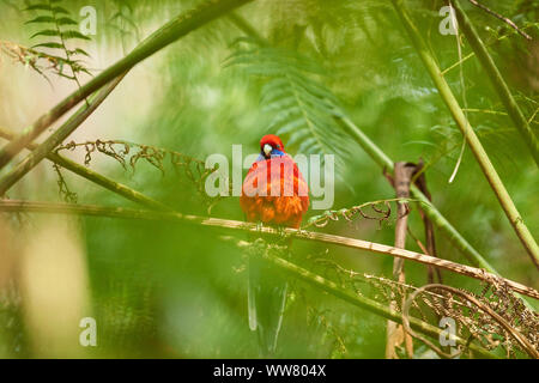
[request] Tell me how long the red bird near [271, 208] is, end to end.
A) 1.45 m B) 0.70 m C) 0.34 m
[reply] C
[request] What is the depth value of the red bird near [271, 208]?
A) 2.37 m B) 1.20 m C) 1.69 m
[reply] B
